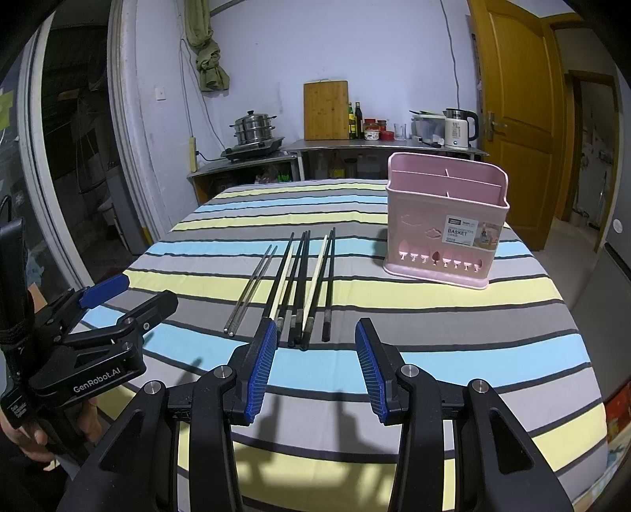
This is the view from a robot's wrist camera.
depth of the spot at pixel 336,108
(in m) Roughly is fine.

1.38

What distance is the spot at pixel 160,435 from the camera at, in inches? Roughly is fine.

2

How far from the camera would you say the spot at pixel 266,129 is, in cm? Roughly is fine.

135

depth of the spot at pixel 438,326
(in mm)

219

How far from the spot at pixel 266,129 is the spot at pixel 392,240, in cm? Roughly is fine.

140

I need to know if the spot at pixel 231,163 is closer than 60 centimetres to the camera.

No.

